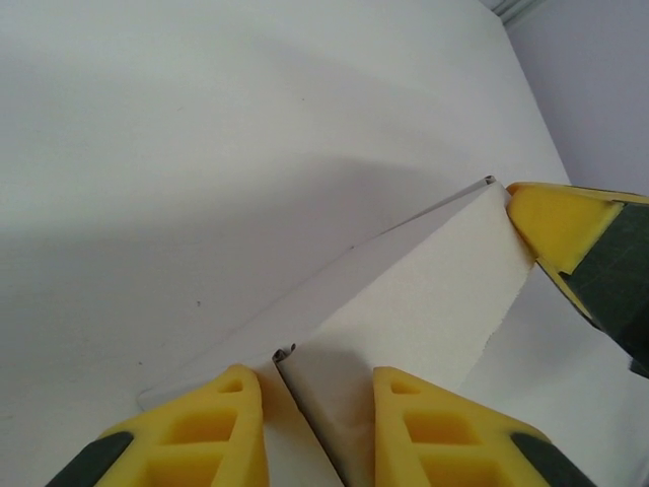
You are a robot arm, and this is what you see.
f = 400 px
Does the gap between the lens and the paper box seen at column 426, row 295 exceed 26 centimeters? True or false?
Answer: False.
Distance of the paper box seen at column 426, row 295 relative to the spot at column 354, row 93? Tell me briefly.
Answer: Looks like 22.3 centimeters.
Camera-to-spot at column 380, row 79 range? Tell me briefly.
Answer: It's about 33.3 centimeters away.
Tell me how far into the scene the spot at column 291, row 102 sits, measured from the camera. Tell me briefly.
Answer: About 25.1 centimeters.
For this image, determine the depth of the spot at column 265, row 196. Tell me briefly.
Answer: It's roughly 21.3 centimeters from the lens.
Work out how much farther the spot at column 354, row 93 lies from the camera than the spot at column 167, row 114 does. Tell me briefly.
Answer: 11.0 centimeters behind.
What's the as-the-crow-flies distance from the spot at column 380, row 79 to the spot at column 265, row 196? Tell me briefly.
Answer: 18.3 centimeters or so.
